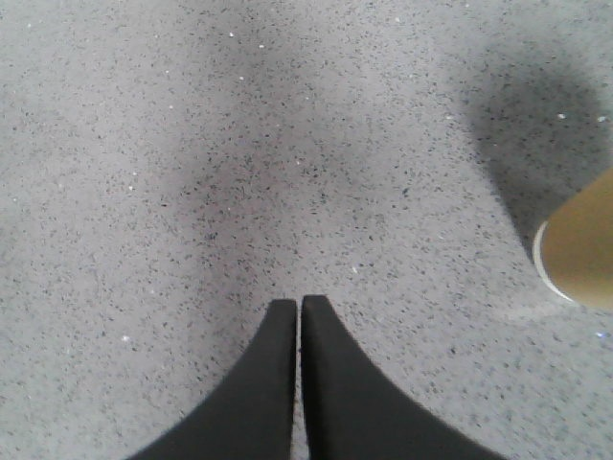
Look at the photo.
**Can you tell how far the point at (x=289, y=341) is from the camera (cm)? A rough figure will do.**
Depth: 9 cm.

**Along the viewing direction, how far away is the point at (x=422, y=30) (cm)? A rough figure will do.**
The camera is 33 cm from the point at (x=422, y=30).

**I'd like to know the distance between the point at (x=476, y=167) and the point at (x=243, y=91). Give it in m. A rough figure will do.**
The distance is about 0.17 m.

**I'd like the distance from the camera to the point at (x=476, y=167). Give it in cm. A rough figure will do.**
That's 30 cm.

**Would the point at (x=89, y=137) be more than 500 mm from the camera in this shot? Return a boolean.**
False

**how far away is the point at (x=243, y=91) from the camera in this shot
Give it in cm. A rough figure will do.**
The camera is 34 cm from the point at (x=243, y=91).

